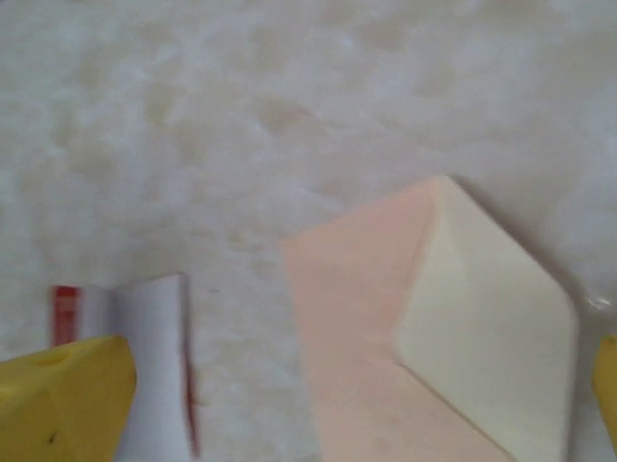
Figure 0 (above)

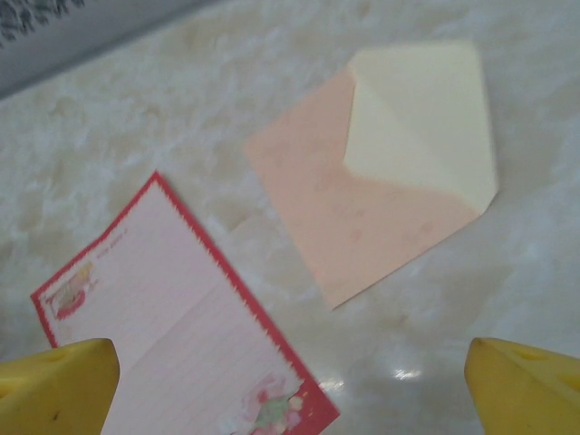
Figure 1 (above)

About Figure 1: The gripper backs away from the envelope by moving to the left.
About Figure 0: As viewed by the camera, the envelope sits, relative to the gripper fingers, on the right.
